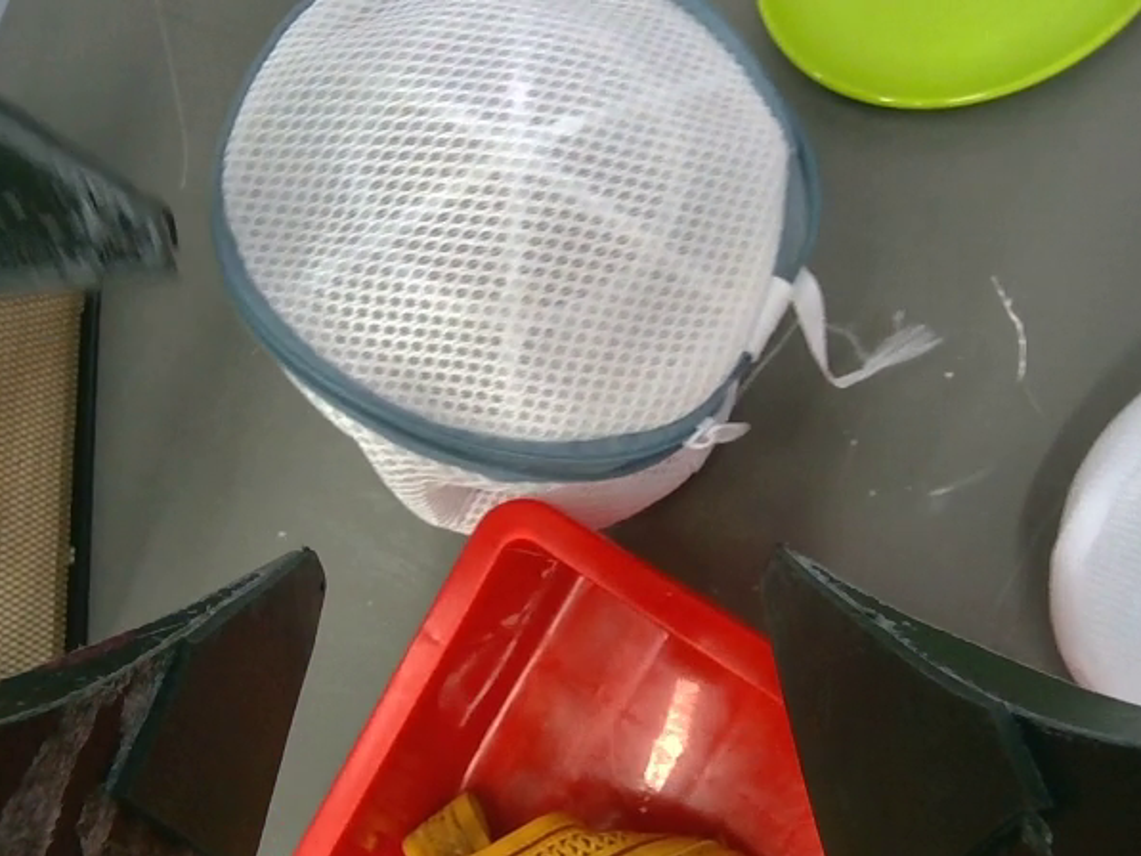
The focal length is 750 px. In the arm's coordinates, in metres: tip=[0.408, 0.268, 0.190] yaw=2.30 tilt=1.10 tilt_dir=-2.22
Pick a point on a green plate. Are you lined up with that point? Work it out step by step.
Green plate: pixel (885, 52)
Going straight down, the gripper lands at: (646, 582)
Error right in the picture ≈ 0.089 m
Error up in the picture ≈ 0.212 m
Picture right, in the arm's axes = (cos(yaw), sin(yaw)) = (cos(2.30), sin(2.30)) = (-0.666, 0.746)
Picture up, in the arm's axes = (-sin(yaw), cos(yaw)) = (-0.746, -0.666)
Move = error right · picture right + error up · picture up = 0.089 · (-0.666, 0.746) + 0.212 · (-0.746, -0.666) = (-0.217, -0.075) m
Goal = tip + move = (0.408, 0.268) + (-0.217, -0.075) = (0.191, 0.193) m
Length of the move = √((-0.217)² + (-0.075)²) = 0.230 m
Lined up (within 0.02 m)? 0.230 ≥ 0.02, so no
